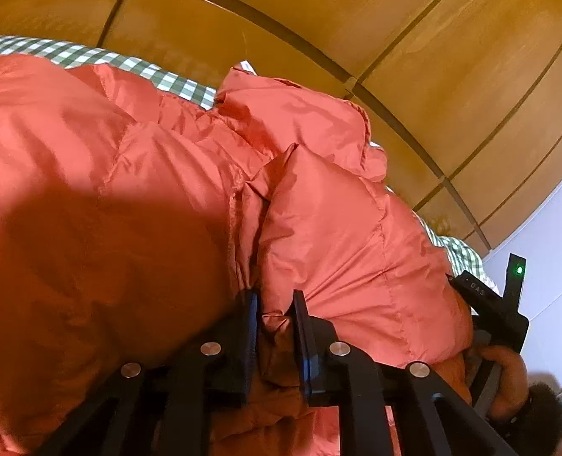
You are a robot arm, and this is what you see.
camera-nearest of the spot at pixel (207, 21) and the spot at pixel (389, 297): The spot at pixel (389, 297)
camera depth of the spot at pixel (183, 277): 4.1 inches
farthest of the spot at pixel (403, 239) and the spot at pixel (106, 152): The spot at pixel (403, 239)
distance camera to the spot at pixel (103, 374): 2.6 inches
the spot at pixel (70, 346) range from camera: 2.3 inches
